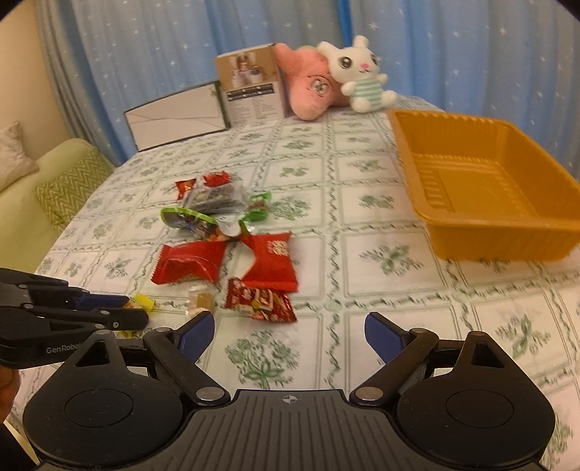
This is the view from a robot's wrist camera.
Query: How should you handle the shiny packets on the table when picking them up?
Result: Grip them lightly by an edge so that you don't crush what's inside or tear the wrapping.
Query: How long is the small red wrapper @ (259, 300) physically?
Result: Looks like 0.05 metres.
Query: Who's closer to the camera, the item @ (174, 119) or the yellow packet @ (144, 302)?
Result: The yellow packet is closer.
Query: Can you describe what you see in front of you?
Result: Small wrapped packets are scattered on a table with a patterned cloth, with an orange bin to the right, two plush toys and a couple of boxes at the back, and black gripper fingers in the foreground.
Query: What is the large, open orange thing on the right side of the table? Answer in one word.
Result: Bin
Query: Am I right that the small red wrapper @ (259, 300) is wider than 0.01 metres?
Result: yep
